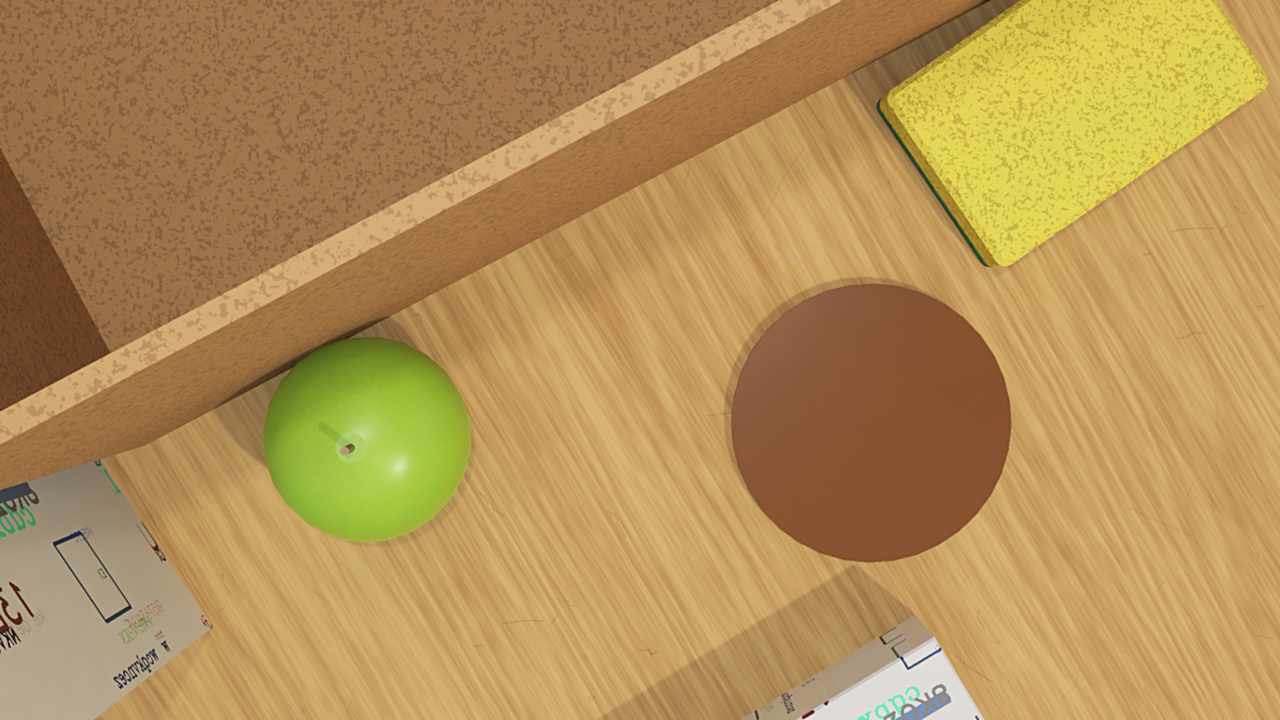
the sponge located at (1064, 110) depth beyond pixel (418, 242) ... 157 millimeters
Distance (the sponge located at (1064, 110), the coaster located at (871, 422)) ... 115 millimeters
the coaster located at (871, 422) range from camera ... 528 millimeters
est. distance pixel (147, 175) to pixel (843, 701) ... 278 millimeters
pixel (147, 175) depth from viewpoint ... 526 millimeters
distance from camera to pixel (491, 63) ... 524 millimeters
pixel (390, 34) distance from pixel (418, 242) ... 199 millimeters
